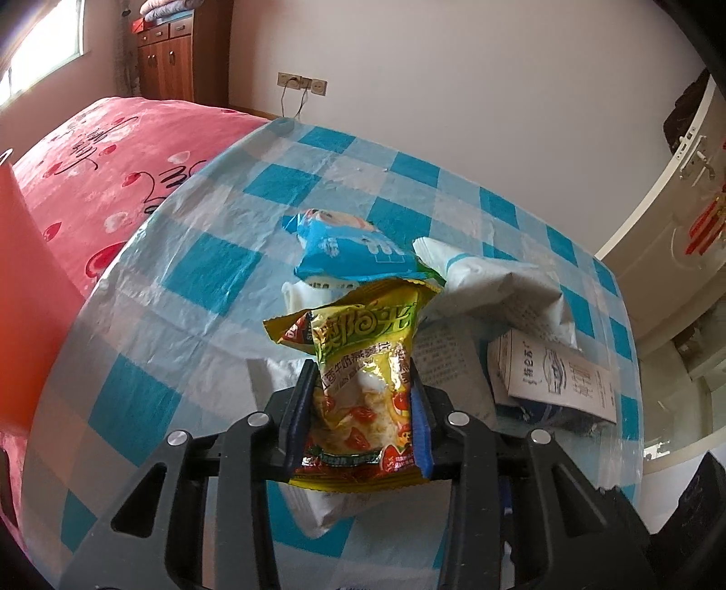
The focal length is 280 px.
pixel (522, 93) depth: 31 in.
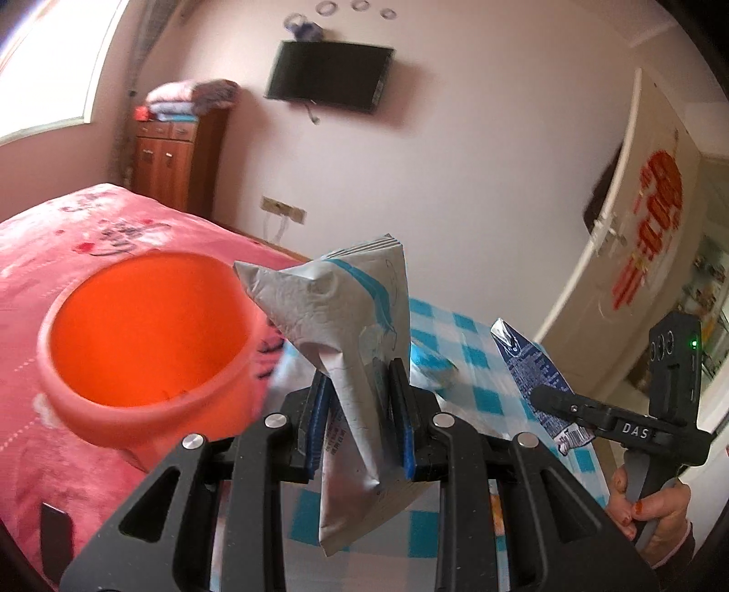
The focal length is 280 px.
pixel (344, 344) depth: 3 in.
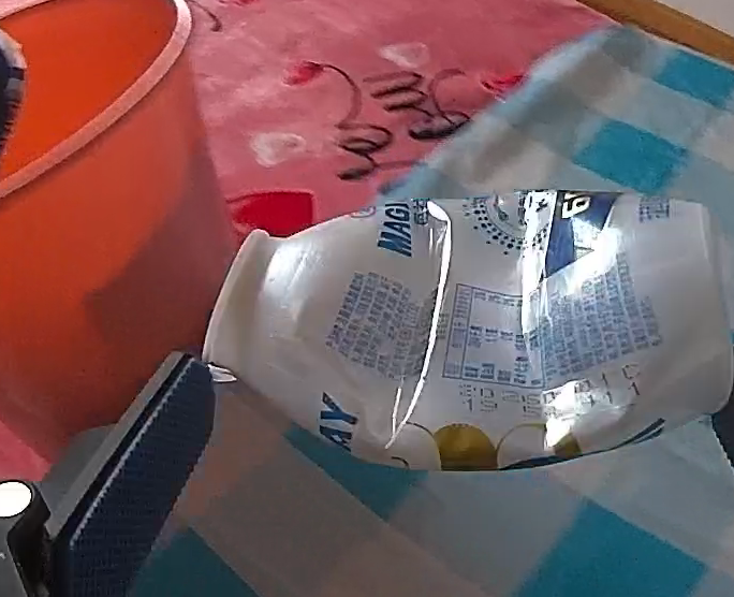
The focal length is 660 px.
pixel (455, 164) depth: 15 in.
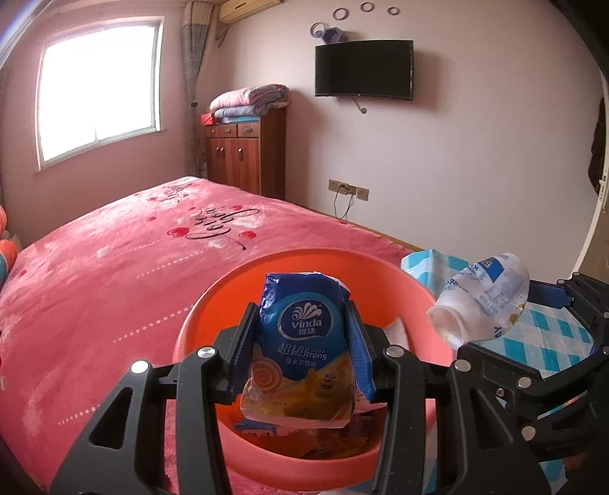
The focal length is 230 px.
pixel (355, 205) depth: 69 in.
